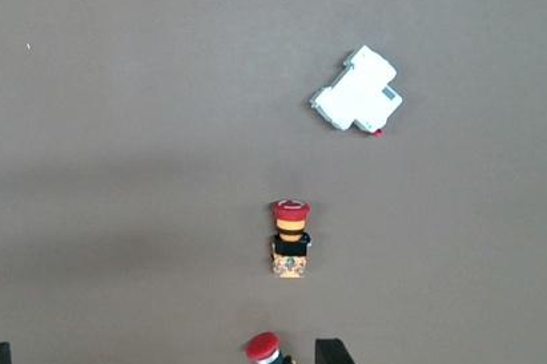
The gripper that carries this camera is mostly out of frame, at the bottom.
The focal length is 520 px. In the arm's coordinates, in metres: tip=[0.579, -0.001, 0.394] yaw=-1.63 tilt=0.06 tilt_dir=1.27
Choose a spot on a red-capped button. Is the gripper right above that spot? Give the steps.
Red-capped button: at (264, 346)
Spot straight below the gripper: (206, 180)
Gap right in the image ≈ 0.061 m
Gap up in the image ≈ -0.177 m
Image right, in the arm's axes = (cos(yaw), sin(yaw)) = (cos(-1.63), sin(-1.63)) = (-0.059, -0.998)
Image up, in the arm's axes = (-sin(yaw), cos(yaw)) = (0.998, -0.059)
Move = gap right * image right + gap up * image up = 0.061 * (-0.059, -0.998) + (-0.177) * (0.998, -0.059) = (-0.180, -0.050) m
Target = tip + move = (0.579, -0.001) + (-0.180, -0.050) = (0.399, -0.051) m
Distance to move = sqrt((-0.180)^2 + (-0.050)^2) = 0.187 m
Lined up (within 0.02 m)? 0.187 >= 0.02, so no
